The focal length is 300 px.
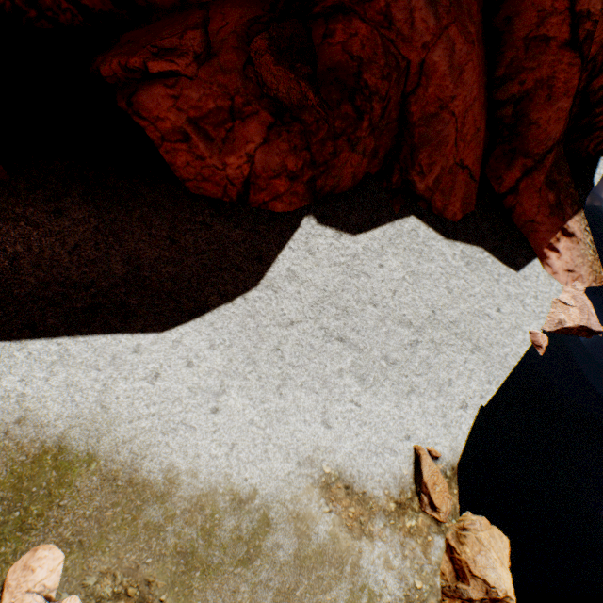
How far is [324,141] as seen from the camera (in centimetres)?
824

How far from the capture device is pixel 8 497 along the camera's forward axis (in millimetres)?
5328

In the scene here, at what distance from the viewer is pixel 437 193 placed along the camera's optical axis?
1020 centimetres

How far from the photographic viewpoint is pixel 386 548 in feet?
21.5

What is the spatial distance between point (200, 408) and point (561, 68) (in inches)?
658

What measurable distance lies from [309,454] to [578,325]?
448 inches

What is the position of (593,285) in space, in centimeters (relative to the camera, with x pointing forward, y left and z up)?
(1315, -1272, 68)

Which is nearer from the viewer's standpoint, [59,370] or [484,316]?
[59,370]

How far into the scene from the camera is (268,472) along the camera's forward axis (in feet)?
20.9

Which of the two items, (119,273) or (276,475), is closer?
(276,475)

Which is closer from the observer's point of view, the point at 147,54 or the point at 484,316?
the point at 147,54

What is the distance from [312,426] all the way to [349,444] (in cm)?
101

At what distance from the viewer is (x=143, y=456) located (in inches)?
234

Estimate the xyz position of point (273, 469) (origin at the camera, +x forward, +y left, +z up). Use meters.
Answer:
(6.43, 0.59, -3.59)

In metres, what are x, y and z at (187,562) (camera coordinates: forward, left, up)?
(5.42, 2.04, -4.68)

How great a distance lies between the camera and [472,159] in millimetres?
10820

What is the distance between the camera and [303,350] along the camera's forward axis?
776 cm

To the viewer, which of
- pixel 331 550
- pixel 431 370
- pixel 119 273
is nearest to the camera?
pixel 331 550

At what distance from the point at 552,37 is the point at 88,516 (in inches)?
760

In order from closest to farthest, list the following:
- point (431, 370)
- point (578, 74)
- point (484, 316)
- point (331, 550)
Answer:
point (331, 550)
point (431, 370)
point (484, 316)
point (578, 74)

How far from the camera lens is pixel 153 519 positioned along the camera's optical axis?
18.2ft

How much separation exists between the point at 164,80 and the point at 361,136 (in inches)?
212

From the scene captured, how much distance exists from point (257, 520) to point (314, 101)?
9851 millimetres
